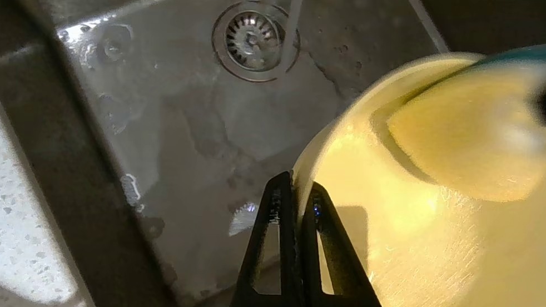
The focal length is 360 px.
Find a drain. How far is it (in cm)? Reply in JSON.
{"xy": [247, 36], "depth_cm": 48.2}
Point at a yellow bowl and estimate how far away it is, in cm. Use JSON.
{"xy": [464, 256], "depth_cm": 16.7}
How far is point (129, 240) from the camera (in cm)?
36.5
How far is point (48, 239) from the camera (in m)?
0.211
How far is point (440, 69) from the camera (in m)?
0.126
